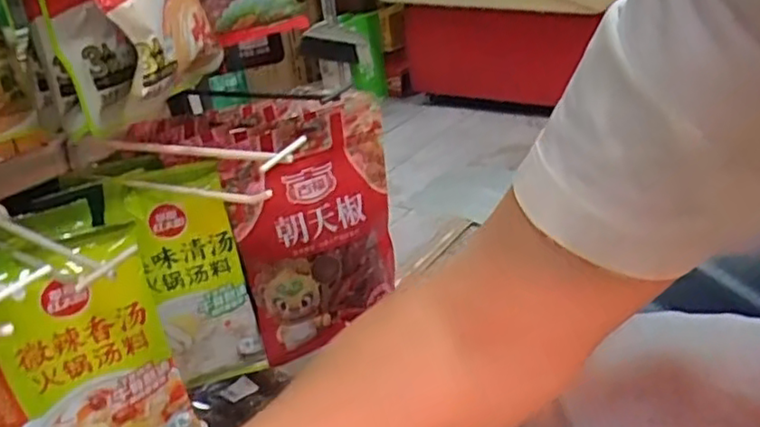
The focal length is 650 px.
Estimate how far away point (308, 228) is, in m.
0.623
